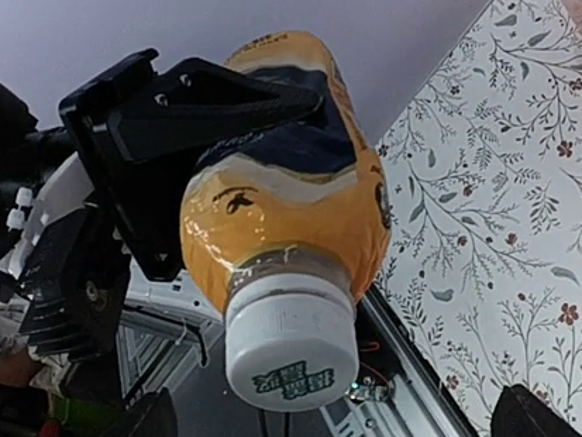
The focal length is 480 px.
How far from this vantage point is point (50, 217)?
174mm

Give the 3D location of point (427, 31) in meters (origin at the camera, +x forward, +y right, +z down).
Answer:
(0.613, 0.189, -0.258)

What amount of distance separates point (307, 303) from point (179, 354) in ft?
2.540

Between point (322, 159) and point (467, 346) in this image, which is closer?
point (322, 159)

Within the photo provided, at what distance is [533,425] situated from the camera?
0.074 meters

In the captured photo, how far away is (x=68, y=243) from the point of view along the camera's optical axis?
14.9 centimetres

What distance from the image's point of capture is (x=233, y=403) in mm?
656

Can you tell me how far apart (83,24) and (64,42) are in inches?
1.24

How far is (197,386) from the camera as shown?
0.737 m

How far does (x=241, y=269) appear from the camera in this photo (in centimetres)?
11.5

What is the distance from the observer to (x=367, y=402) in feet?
1.608

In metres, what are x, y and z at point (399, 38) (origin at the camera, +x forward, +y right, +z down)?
(0.609, 0.146, -0.243)

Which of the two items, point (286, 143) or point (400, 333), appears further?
point (400, 333)

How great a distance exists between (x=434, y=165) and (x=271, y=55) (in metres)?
0.363

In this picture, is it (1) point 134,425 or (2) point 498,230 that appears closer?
(1) point 134,425

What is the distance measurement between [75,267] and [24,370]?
1.374m

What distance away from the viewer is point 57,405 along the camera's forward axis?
2.366m

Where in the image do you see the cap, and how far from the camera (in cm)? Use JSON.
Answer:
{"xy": [291, 353], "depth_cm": 9.9}
